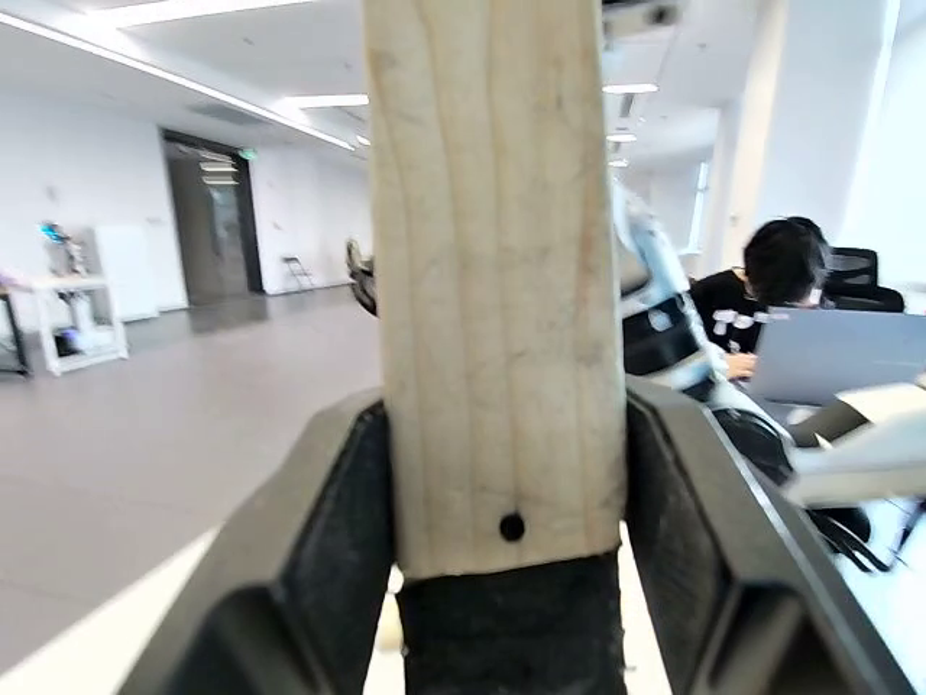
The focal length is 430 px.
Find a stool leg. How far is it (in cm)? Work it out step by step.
Position in the image: (501, 291)
Edges: (378, 292), (616, 276)
Size in the image = √((616 - 378)² + (292 - 276)²) = 239 px
Actual size ≈ 4.1 cm
Depth = focal length · actual size / size in the image = 430 · 4.1 / 239 = 7.4 cm
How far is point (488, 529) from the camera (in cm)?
7.7
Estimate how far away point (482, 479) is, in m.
0.077
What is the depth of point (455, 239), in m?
0.075
